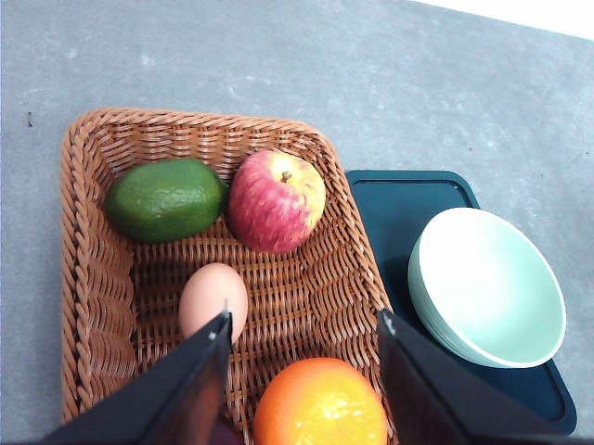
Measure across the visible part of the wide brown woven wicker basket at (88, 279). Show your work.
True size ~ 20.0 cm
Edges: (62, 276), (380, 276)
Apparent size = 380 - 62 = 318 px
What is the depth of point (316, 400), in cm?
23.9
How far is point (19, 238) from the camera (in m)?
0.294
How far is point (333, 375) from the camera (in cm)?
25.0
